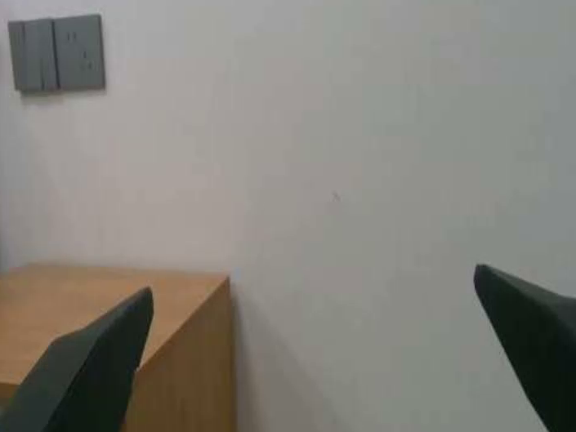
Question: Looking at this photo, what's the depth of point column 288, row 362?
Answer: about 27.4 inches

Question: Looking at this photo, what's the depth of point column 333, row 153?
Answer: about 25.4 inches

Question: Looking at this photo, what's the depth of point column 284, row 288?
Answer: about 26.9 inches

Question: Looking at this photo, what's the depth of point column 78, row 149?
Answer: about 28.2 inches

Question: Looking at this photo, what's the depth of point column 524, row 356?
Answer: about 4.0 inches

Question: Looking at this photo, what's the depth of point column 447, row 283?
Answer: about 25.1 inches

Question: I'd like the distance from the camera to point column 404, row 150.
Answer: about 24.7 inches

